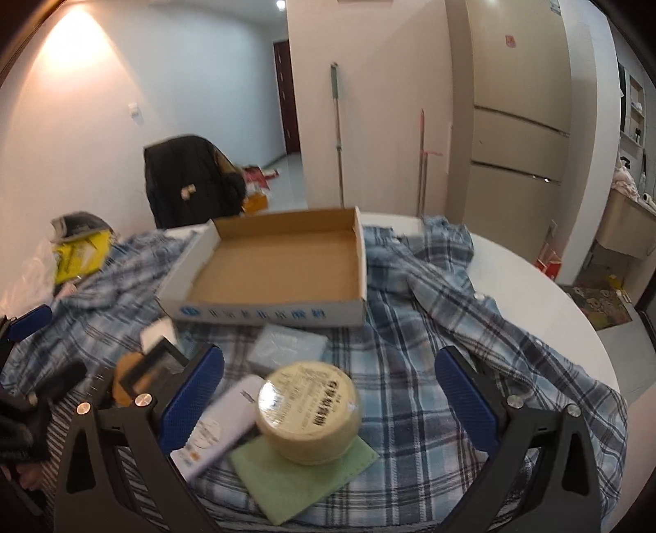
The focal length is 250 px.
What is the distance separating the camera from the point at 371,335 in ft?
0.791

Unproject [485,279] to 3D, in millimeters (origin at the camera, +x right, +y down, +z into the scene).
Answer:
(219, 7, 299)

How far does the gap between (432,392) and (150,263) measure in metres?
0.469

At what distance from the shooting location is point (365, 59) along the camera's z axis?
1.044m

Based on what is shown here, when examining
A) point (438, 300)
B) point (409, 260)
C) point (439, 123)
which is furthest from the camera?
point (439, 123)

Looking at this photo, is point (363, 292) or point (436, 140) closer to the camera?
point (363, 292)

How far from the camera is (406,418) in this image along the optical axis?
6.87 inches

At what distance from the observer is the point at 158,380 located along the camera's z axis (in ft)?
0.594

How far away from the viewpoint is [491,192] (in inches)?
36.40

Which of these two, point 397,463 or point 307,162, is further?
point 307,162

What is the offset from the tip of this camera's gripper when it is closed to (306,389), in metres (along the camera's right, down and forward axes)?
(-0.015, 0.040, 0.026)

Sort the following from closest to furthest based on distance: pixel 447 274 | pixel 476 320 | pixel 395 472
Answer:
1. pixel 395 472
2. pixel 476 320
3. pixel 447 274

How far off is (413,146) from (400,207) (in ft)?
1.392

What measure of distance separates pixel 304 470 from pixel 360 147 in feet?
5.190

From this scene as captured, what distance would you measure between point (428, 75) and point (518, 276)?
1375 millimetres

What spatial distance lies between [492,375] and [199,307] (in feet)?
0.999

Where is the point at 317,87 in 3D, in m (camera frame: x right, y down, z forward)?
(-0.055, -1.125, 1.221)

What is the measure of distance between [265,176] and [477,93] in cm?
273.6

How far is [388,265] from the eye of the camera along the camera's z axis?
11.43 inches

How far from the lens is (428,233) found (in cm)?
33.6

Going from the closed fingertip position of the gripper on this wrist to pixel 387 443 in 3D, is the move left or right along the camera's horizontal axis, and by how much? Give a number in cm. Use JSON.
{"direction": "right", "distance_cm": 4.6}

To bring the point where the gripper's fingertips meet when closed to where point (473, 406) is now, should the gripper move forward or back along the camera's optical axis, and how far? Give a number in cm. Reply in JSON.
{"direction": "back", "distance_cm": 6.1}

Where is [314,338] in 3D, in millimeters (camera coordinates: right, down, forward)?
(-12, 59, 228)

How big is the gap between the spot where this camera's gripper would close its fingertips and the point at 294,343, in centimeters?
10.4

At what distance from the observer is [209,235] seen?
14.77 inches

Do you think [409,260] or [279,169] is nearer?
[409,260]

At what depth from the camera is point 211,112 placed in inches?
83.87
